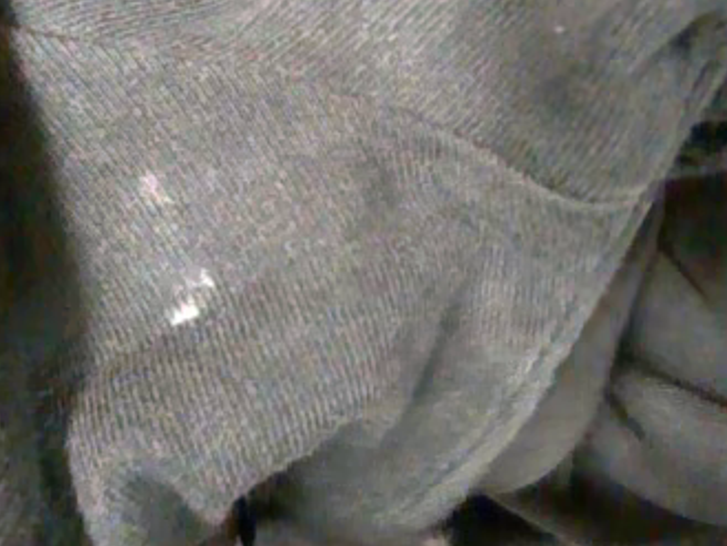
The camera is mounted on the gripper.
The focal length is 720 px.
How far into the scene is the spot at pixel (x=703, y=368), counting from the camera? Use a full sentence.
Along the camera's viewing axis, the spot at pixel (x=703, y=368) is 10.6cm out.
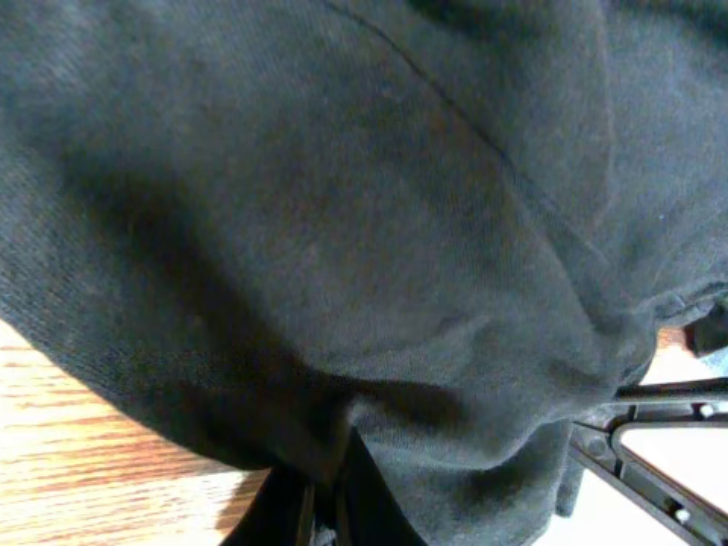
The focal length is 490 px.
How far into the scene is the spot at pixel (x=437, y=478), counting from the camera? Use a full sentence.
Along the camera's viewing axis, the spot at pixel (x=437, y=478) is 11.3cm out.
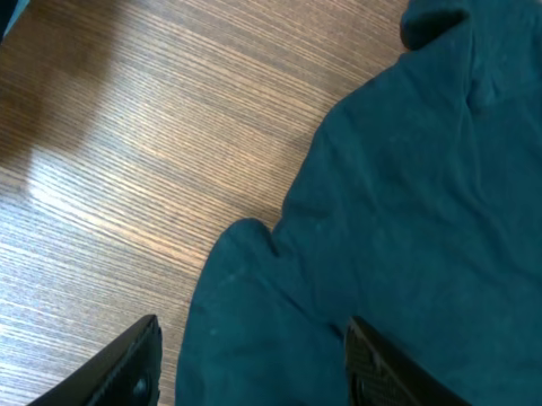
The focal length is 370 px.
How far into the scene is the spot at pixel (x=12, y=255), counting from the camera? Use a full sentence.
Along the camera's viewing axis, the spot at pixel (x=12, y=255) is 20.4cm out.
